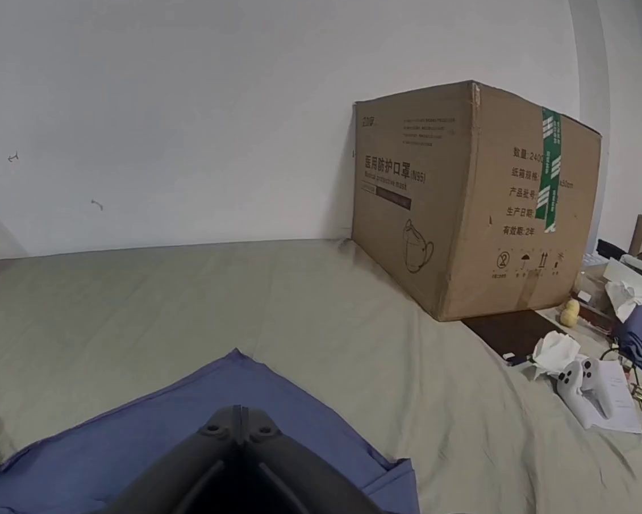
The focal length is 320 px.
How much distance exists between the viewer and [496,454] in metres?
0.35

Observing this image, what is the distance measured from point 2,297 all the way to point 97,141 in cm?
59.8

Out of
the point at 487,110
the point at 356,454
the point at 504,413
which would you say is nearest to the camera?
the point at 356,454

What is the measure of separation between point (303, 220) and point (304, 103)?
414 mm

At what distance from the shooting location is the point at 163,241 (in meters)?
1.04

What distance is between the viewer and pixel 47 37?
660 mm

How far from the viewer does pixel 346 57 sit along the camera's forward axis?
1.01m

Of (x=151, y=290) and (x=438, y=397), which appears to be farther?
(x=151, y=290)

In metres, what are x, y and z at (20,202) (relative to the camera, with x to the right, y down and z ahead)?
(-1.079, -0.229, 0.814)

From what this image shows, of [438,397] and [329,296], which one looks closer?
[438,397]

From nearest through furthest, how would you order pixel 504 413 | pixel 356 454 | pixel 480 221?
pixel 356 454, pixel 504 413, pixel 480 221

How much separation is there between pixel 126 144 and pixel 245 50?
50.8 cm

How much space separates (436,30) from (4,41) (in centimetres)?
162.0

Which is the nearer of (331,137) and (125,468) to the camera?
(125,468)

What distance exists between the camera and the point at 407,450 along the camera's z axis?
363 mm

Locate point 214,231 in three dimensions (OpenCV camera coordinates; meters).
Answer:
(-0.370, -0.092, 1.088)

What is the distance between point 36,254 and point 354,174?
4.118ft

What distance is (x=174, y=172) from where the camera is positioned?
980 mm

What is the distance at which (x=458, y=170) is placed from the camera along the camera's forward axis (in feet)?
2.00

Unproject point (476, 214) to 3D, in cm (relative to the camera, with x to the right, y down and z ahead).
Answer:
(31.7, -8.6, 61.7)

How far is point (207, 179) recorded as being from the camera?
1.02 m

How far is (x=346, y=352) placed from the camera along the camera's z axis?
55.2cm

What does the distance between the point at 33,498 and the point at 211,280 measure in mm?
636
